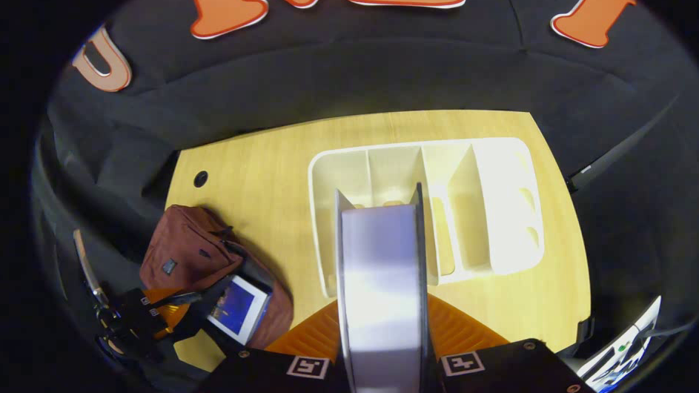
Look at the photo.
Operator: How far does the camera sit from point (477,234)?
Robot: 32.7 centimetres.
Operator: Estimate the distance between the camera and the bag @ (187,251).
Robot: 40.8 centimetres.
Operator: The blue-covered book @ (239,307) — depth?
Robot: 40.4 centimetres.
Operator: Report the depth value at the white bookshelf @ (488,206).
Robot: 29.5 centimetres.
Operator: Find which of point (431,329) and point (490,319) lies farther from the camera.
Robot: Point (490,319).
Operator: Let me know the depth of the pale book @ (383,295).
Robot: 8.8 centimetres.
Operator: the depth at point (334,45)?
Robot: 28.9 centimetres.
